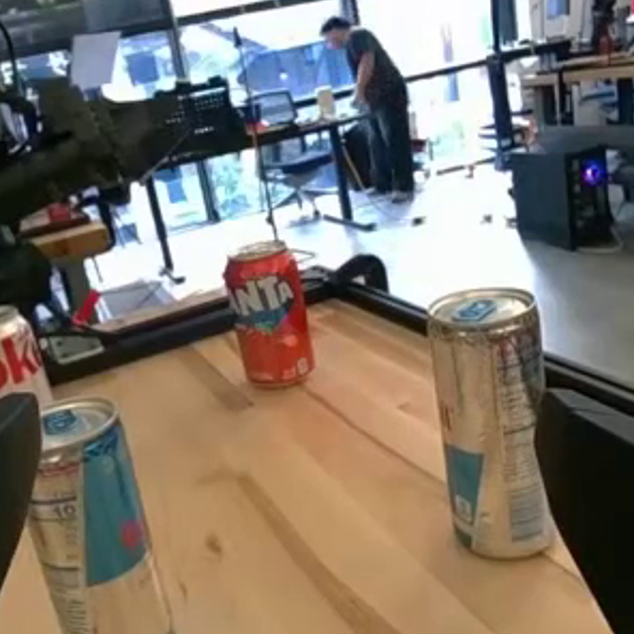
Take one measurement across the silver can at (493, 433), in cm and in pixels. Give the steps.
True size ≈ 14.0 cm
Opposite edges: (480, 288), (504, 556)
Apparent size = √((504 - 480)² + (556 - 288)²) = 269 px
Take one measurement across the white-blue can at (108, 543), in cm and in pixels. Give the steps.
True size ≈ 4.8 cm
Opposite edges: (39, 561), (147, 534)
Apparent size = √((147 - 39)² + (561 - 534)²) = 111 px
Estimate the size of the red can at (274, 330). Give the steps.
True size ≈ 13.1 cm
Opposite edges: (255, 242), (286, 386)
Apparent size = √((286 - 255)² + (386 - 242)²) = 147 px
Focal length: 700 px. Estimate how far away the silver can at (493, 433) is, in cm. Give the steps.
Depth = focal length × true size / apparent size = 700 × 14.0 / 269 = 36.4 cm
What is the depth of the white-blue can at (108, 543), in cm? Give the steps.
Depth = focal length × true size / apparent size = 700 × 4.8 / 111 = 30.3 cm
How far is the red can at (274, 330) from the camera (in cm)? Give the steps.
Depth = focal length × true size / apparent size = 700 × 13.1 / 147 = 62.4 cm
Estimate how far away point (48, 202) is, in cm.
64.9
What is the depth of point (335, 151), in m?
4.043
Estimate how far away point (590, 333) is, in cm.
250.3
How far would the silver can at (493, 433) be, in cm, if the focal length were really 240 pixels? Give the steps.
Depth = focal length × true size / apparent size = 240 × 14.0 / 269 = 12.5 cm
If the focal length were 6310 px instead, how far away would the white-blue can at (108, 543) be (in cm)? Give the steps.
Depth = focal length × true size / apparent size = 6310 × 4.8 / 111 = 272.9 cm
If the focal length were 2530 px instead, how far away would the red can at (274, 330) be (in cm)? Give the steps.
Depth = focal length × true size / apparent size = 2530 × 13.1 / 147 = 225.5 cm
